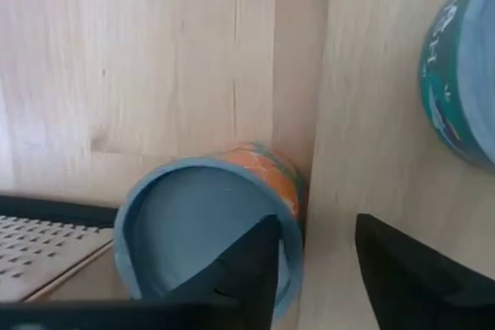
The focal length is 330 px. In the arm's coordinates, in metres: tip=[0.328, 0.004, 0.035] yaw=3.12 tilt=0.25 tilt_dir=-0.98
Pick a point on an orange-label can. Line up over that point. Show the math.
Orange-label can: pixel (206, 231)
Going straight down, the gripper lands at: (321, 230)
Gap right in the picture ≈ -0.038 m
Gap up in the picture ≈ 0.000 m
Picture right, in the arm's axes = (cos(yaw), sin(yaw)) = (cos(3.12), sin(3.12)) = (-1.000, 0.022)
Picture up, in the arm's axes = (-sin(yaw), cos(yaw)) = (-0.022, -1.000)
Move = gap right · picture right + gap up · picture up = -0.038 · (-1.000, 0.022) + 0.000 · (-0.022, -1.000) = (0.038, -0.001) m
New position = tip + move = (0.328, 0.004) + (0.038, -0.001) = (0.366, 0.003) m
Length of the move = √(0.038² + (-0.001)²) = 0.038 m
Already lined up (within 0.02 m)? 0.038 ≥ 0.02, so no
